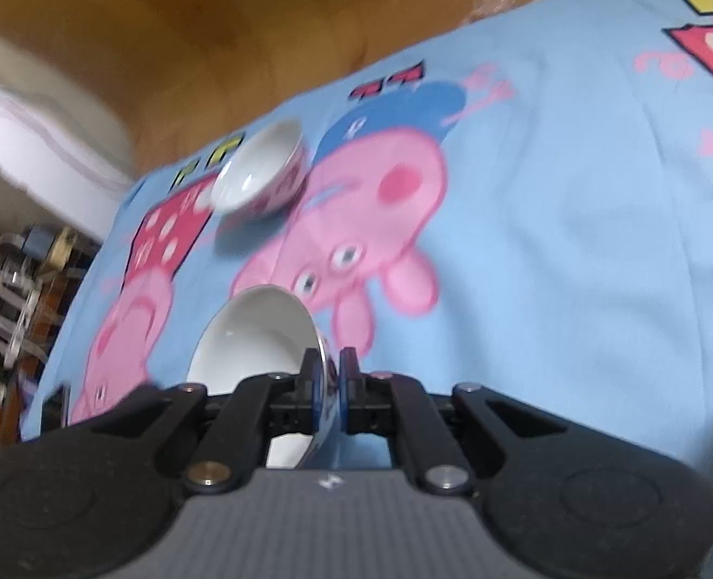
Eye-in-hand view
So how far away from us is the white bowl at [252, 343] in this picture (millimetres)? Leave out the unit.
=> 187
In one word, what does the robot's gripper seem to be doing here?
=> Grasping
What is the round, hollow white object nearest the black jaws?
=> a bowl
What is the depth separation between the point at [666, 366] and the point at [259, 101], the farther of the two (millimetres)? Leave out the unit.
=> 343
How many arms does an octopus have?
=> An octopus has eight arms.
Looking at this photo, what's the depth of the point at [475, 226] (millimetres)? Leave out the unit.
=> 201
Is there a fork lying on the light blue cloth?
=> No, there is no fork on the cloth.
